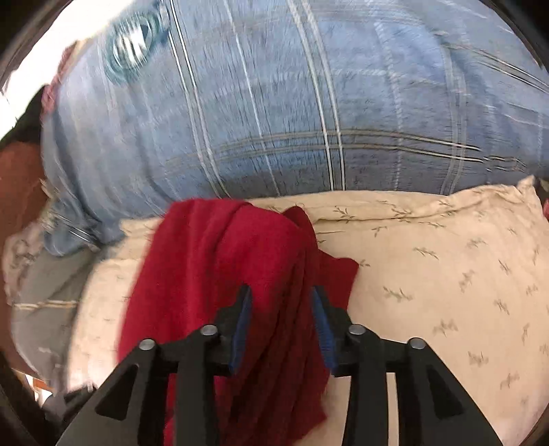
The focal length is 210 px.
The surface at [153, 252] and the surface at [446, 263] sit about 269 mm from each other.
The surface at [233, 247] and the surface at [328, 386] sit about 128 mm from each other.
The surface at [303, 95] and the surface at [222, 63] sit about 103 mm from each other.
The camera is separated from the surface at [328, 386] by 127 mm.
